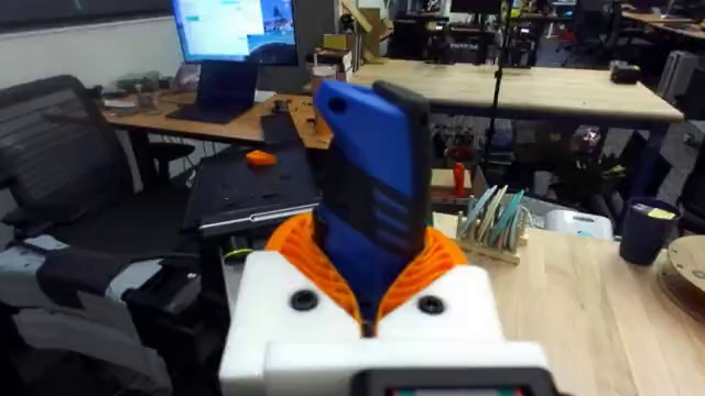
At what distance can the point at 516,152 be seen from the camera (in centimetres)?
257.6

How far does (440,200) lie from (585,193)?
5.634 ft

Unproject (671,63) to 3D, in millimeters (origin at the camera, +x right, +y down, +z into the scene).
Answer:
(2724, -1129, 3490)

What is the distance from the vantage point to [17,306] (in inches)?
17.01

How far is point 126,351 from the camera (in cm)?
40.7

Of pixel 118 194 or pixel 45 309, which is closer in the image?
pixel 45 309

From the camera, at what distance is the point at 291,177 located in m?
0.999

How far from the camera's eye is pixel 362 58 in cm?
299.8

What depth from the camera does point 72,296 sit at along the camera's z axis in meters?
0.393

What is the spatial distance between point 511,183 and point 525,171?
16.0 centimetres

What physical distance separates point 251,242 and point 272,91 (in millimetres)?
2081

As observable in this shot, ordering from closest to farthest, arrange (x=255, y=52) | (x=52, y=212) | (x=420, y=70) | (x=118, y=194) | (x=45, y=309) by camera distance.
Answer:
1. (x=45, y=309)
2. (x=52, y=212)
3. (x=118, y=194)
4. (x=255, y=52)
5. (x=420, y=70)

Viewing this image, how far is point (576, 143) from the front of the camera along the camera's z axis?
2514 mm

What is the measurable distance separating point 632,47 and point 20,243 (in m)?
5.591

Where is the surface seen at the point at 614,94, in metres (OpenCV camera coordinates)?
(1.321, -0.511, 2.069)

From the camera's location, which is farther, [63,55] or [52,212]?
[63,55]

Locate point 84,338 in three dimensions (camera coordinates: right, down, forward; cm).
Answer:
(-29.0, 15.5, 42.7)

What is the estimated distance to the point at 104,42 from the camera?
2424 millimetres

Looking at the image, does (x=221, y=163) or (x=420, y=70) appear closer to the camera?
(x=221, y=163)

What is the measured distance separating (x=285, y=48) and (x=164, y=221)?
3.270 feet

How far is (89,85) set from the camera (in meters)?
2.351

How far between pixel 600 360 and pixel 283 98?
6.120ft

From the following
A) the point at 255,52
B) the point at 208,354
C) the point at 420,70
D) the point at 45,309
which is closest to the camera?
the point at 208,354
